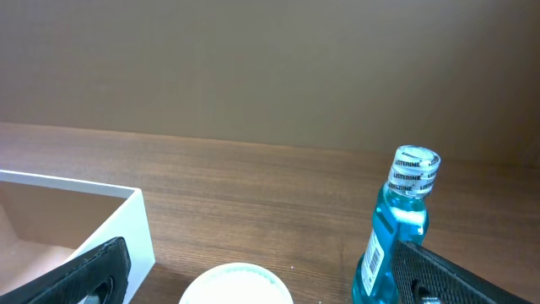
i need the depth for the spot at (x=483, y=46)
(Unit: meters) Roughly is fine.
0.50m
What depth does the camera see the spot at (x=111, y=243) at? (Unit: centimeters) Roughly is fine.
8cm
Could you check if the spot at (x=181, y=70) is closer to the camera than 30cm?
no
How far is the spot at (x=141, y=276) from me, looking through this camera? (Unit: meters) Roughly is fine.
0.29m
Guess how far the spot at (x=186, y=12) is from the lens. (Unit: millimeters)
525mm
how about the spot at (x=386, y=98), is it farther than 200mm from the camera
yes
